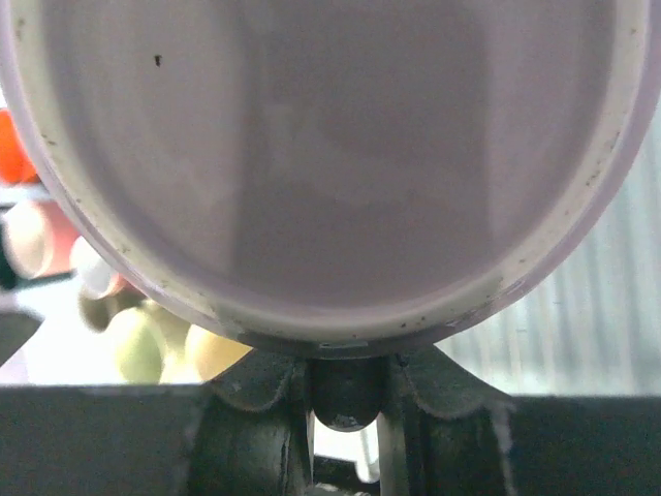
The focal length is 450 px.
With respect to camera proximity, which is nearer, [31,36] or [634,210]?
[31,36]

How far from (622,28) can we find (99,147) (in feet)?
0.324

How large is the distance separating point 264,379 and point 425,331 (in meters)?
0.032

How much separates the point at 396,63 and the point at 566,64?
32mm

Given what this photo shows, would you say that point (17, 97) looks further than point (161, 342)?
No

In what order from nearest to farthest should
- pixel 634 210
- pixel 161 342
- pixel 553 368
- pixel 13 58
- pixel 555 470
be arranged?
pixel 555 470
pixel 13 58
pixel 634 210
pixel 553 368
pixel 161 342

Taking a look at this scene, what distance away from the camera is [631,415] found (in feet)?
0.105

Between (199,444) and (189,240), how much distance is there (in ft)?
0.204

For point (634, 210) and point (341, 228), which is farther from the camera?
point (634, 210)

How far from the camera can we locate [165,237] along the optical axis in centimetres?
8.9

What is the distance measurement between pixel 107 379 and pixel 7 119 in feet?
1.159

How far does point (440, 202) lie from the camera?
0.290 ft

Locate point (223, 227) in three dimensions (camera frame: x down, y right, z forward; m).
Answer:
(-0.004, -0.021, 0.090)

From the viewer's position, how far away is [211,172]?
90 mm

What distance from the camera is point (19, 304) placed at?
28.36 inches

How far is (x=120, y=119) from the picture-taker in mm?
87

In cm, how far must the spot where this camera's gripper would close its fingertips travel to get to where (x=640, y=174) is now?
27.2

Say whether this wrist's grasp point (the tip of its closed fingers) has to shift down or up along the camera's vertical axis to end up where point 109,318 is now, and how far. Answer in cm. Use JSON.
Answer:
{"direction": "down", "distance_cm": 6.6}

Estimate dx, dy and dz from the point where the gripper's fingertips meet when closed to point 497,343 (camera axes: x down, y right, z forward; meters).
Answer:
(0.063, 0.134, 0.217)

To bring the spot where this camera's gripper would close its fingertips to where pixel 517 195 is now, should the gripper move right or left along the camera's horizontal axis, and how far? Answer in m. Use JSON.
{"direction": "right", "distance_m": 0.031}

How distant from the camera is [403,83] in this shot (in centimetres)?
8.7

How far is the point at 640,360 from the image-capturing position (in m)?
0.317

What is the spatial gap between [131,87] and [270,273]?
0.146ft

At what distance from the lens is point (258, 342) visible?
0.089 metres

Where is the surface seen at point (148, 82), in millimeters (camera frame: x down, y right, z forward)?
(-32, -35, 87)

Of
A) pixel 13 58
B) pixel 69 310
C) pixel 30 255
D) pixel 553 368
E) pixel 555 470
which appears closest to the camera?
pixel 555 470

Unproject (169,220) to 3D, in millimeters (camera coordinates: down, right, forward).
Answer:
(-5, -31, 89)
